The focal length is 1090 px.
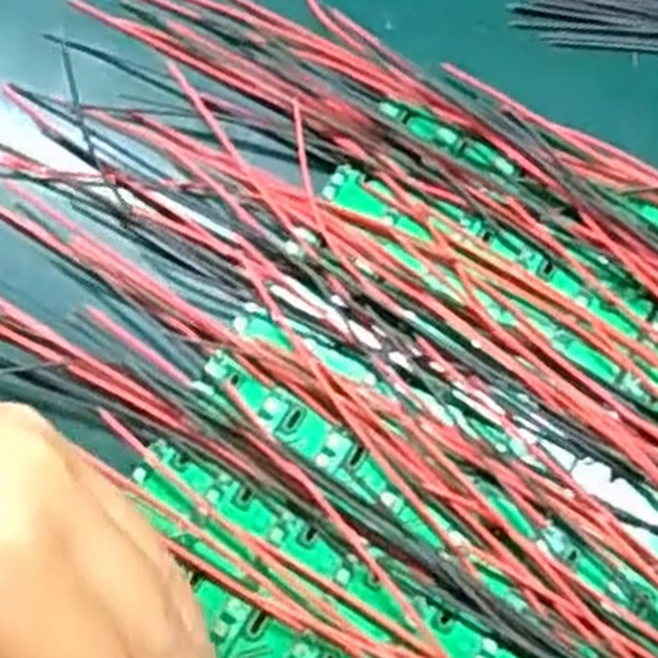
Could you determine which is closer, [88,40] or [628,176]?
[628,176]

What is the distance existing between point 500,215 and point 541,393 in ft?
0.177

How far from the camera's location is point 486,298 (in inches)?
12.18

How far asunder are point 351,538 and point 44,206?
138mm

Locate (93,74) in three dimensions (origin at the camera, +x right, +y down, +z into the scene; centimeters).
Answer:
(-7.6, -8.2, 35.2)

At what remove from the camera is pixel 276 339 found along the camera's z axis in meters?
0.312

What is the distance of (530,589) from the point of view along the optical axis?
28.1 centimetres

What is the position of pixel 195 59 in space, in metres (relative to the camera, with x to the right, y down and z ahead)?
(-0.043, -0.087, 0.348)

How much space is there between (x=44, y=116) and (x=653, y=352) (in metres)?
0.201

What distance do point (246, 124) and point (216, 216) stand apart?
32 millimetres

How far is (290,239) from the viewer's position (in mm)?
322

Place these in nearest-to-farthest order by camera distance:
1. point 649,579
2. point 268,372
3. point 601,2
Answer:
1. point 649,579
2. point 268,372
3. point 601,2

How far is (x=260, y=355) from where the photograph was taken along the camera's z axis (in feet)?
1.024

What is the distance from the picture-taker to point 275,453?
0.302 m

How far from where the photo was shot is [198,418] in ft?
1.010

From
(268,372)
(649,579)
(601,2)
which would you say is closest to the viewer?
(649,579)

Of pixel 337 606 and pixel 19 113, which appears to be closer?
pixel 337 606

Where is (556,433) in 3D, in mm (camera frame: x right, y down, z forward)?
(61, 28, 296)

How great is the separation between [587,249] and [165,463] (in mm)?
131

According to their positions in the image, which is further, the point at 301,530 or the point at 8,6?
the point at 8,6

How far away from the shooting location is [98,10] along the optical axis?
359 millimetres

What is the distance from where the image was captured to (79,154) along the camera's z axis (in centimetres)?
34.5

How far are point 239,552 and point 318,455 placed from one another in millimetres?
32
